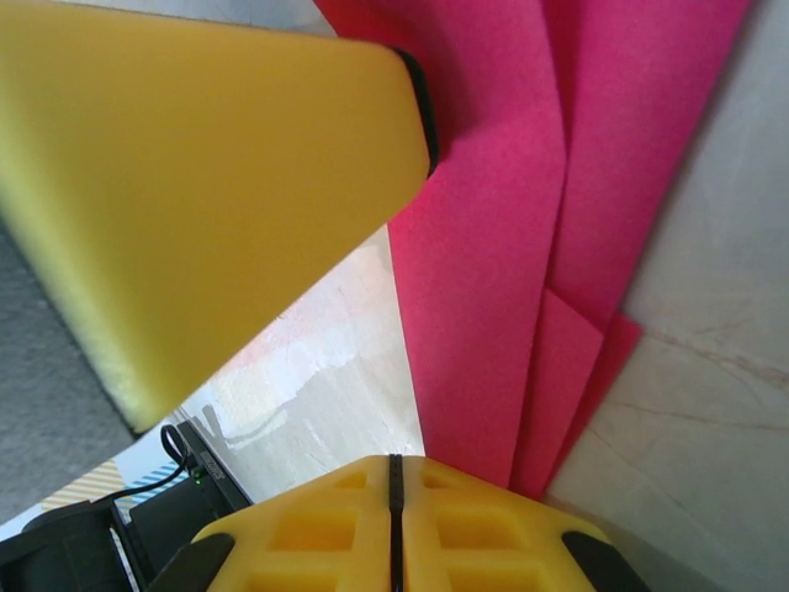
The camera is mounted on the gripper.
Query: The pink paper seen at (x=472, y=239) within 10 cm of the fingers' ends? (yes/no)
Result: Yes.
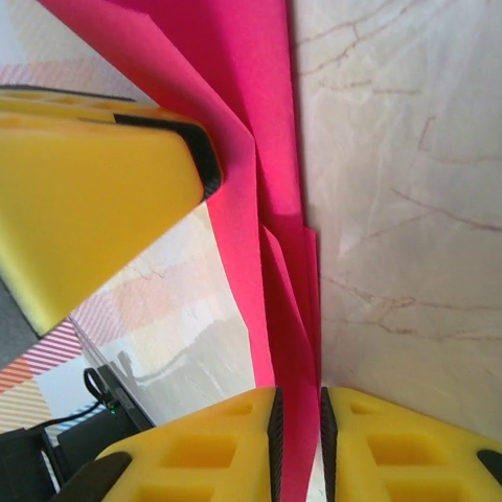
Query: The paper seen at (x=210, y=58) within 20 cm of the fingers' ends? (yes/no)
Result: Yes.
